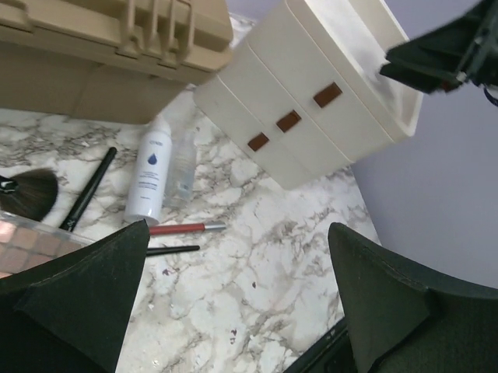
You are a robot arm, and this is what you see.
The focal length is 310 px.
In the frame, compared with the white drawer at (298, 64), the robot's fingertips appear lower.
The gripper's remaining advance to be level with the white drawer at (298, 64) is 0.322m.
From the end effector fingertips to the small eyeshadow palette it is 0.272m.
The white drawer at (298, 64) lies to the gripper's right.
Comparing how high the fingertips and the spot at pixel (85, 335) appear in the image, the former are higher.
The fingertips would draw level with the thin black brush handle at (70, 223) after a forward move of 0.109m.
